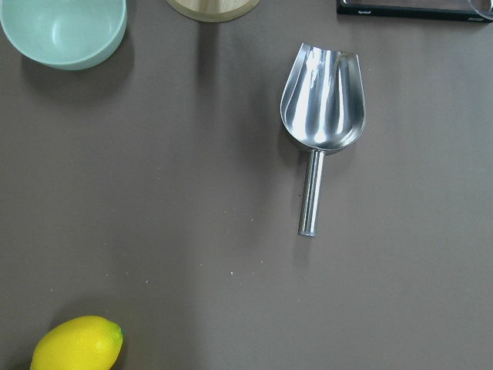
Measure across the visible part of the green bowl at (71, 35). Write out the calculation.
True span ≈ 12.0 cm
Edge pixels: (6, 35), (122, 35)
Span in pixels = 122 - 6 = 116 px
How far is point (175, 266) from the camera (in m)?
0.411
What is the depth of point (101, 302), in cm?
40.3
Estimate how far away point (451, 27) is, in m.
0.464
